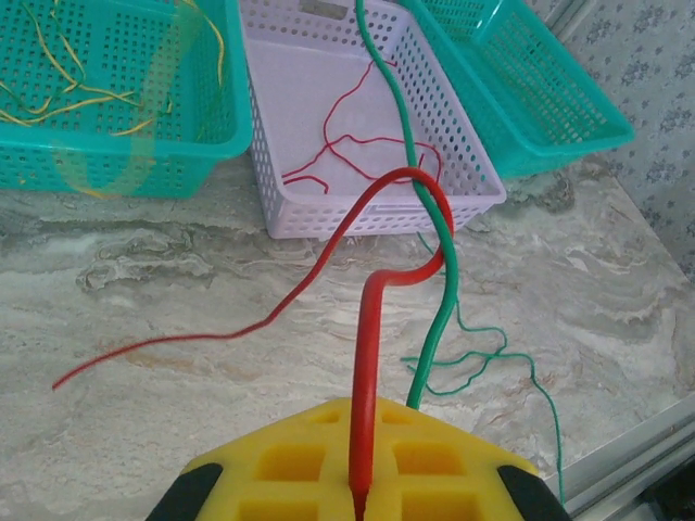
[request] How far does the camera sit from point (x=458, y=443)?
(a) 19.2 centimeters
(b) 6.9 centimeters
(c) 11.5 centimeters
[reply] (b)
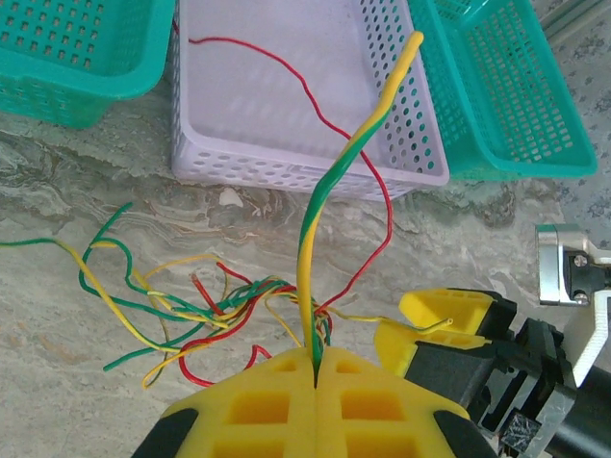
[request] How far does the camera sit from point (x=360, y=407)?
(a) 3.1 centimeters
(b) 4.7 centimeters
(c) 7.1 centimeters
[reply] (c)
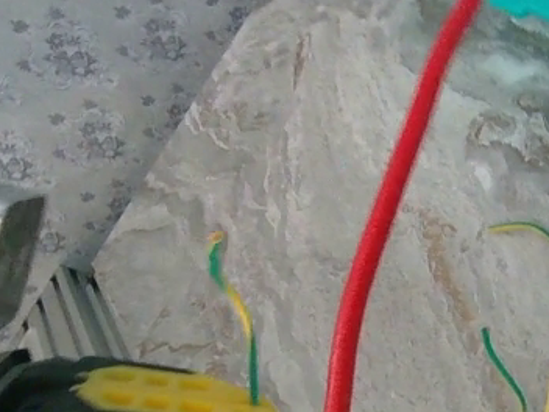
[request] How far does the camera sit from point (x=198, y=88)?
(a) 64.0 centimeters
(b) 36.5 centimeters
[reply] (a)
